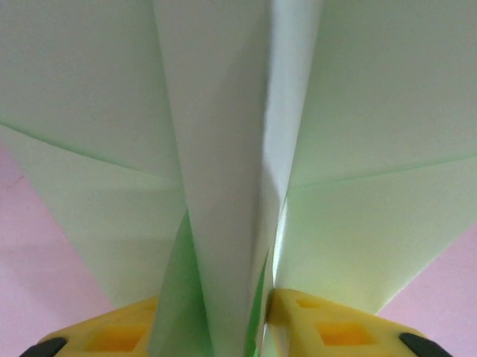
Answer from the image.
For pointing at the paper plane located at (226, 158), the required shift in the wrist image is up.
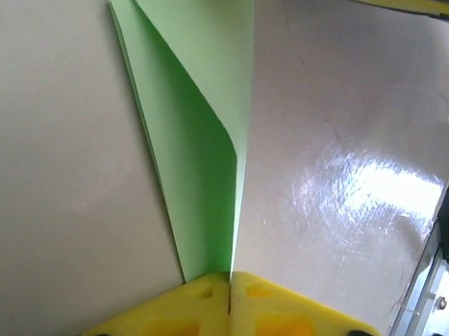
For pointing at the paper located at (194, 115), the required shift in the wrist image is up.
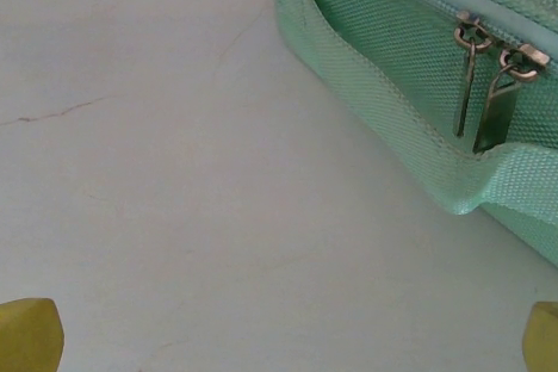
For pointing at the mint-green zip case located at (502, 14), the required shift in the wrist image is up.
